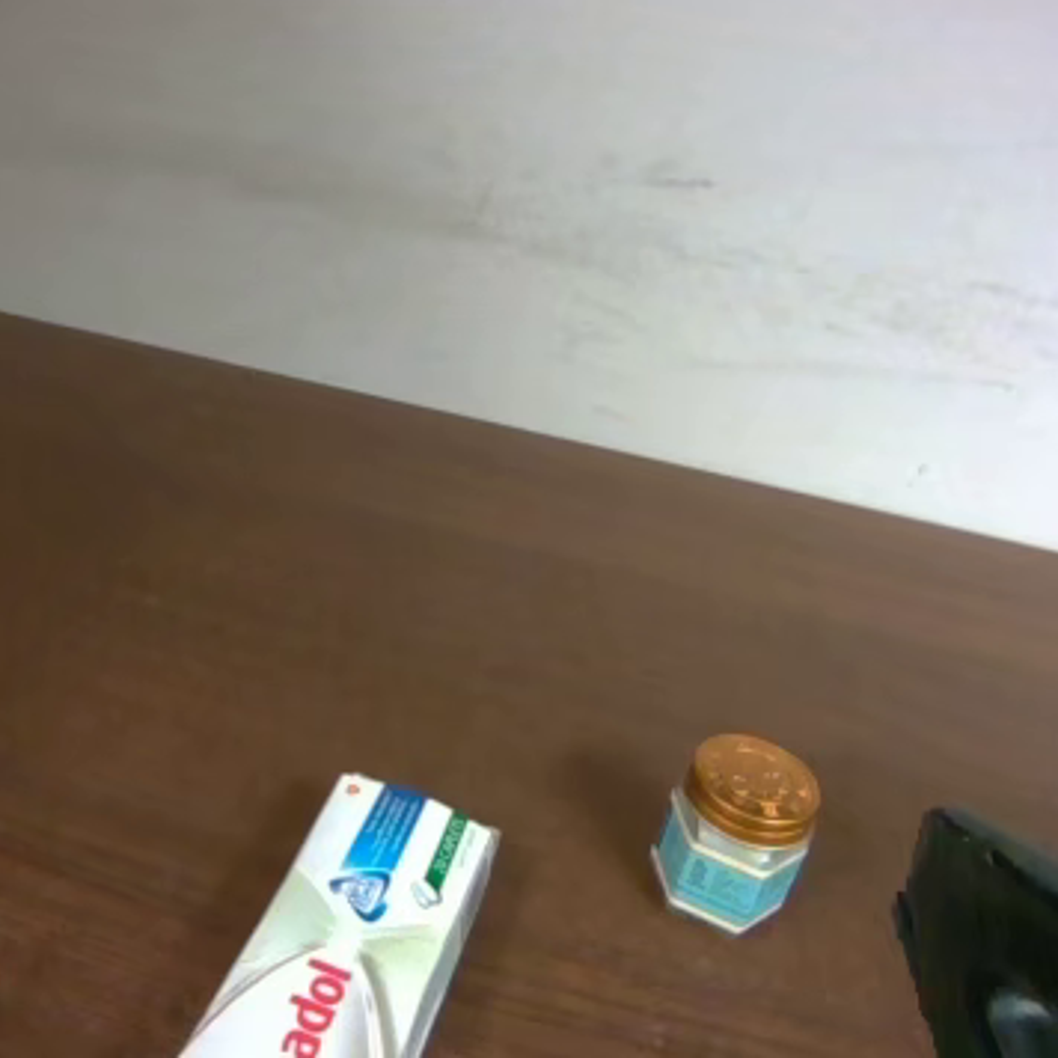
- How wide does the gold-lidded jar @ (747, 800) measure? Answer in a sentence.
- My estimate is 41 mm.
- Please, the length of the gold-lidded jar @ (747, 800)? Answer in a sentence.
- It's about 59 mm long.
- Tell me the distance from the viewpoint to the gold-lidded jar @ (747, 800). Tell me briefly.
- About 288 mm from the camera.
